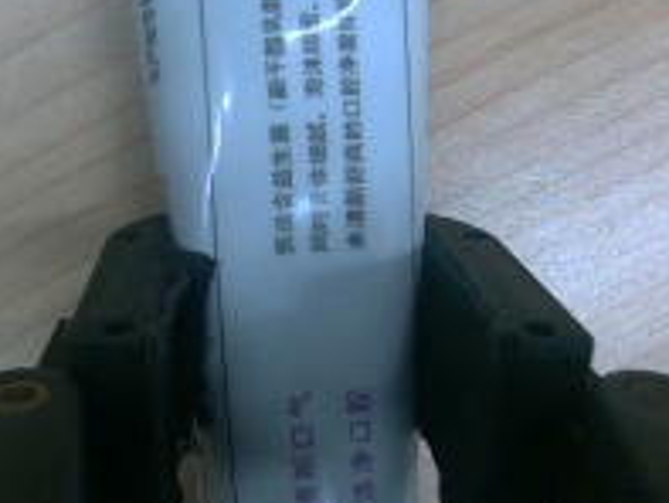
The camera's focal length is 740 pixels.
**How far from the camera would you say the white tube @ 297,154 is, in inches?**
3.1 in.

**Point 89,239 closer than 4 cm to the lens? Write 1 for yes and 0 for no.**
0

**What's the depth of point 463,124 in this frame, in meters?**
0.111 m.

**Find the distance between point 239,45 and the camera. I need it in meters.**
0.077 m.

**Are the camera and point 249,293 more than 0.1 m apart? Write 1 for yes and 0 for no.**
0

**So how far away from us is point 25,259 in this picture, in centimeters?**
10.2 cm.

